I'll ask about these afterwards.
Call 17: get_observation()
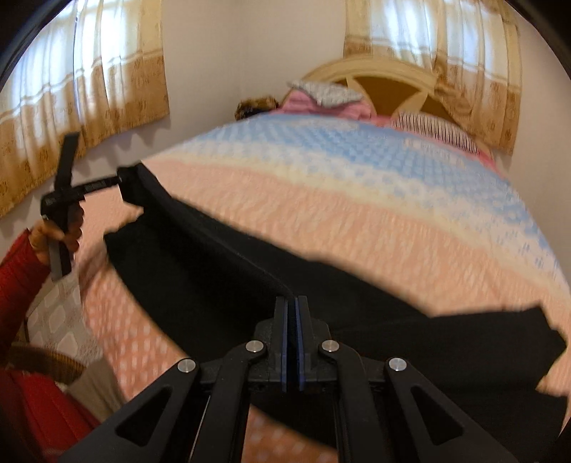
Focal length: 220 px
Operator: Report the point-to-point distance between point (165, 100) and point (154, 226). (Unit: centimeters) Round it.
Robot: About 159 centimeters apart.
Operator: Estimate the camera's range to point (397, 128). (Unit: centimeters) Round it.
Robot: 108 centimeters or so.
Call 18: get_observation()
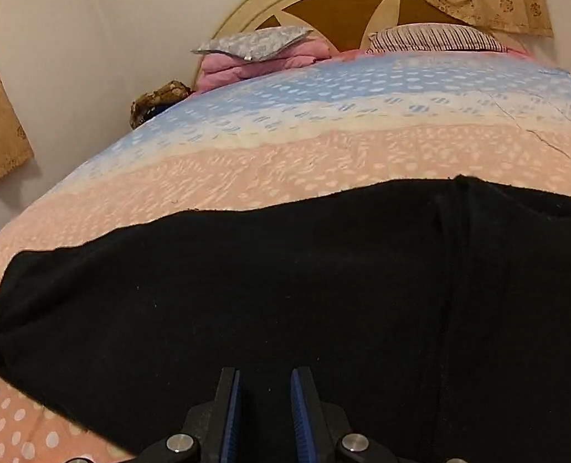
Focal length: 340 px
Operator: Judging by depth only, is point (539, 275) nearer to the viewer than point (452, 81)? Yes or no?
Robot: yes
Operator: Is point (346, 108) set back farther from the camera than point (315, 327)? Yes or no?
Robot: yes
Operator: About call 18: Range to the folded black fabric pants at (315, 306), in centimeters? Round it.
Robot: It's 14 centimeters away.
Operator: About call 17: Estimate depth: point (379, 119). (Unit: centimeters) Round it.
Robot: Estimated at 124 centimeters.
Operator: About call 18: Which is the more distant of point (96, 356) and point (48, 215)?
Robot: Farther: point (48, 215)
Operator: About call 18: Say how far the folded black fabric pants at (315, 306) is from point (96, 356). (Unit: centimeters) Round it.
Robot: 12 centimeters
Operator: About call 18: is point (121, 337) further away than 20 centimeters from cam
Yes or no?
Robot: no
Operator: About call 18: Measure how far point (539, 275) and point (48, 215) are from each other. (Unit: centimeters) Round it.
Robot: The distance is about 60 centimeters.
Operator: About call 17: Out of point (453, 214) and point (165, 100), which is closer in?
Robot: Closer: point (453, 214)
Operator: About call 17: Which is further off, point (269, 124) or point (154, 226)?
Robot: I think point (269, 124).
